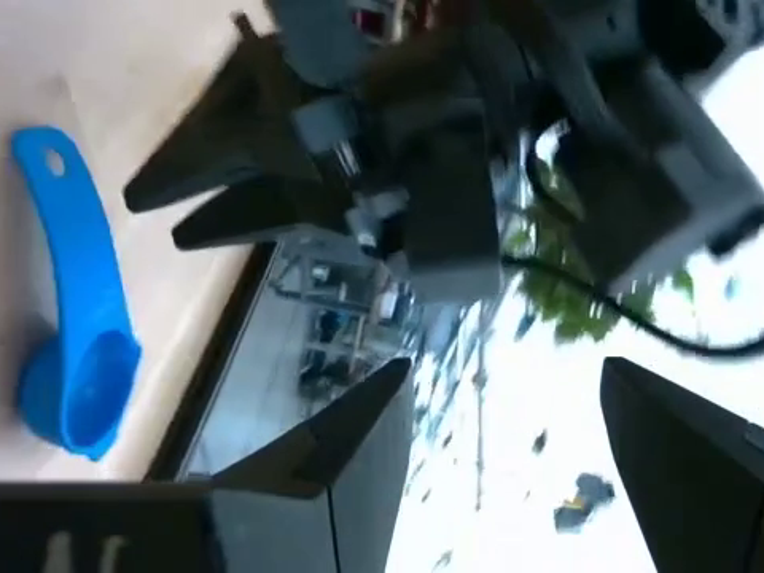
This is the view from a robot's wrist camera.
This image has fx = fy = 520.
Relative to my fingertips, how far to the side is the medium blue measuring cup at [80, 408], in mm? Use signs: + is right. -165
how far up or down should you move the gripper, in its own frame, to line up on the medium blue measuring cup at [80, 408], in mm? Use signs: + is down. 63
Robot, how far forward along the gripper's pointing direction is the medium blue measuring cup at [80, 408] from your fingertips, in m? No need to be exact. 0.08
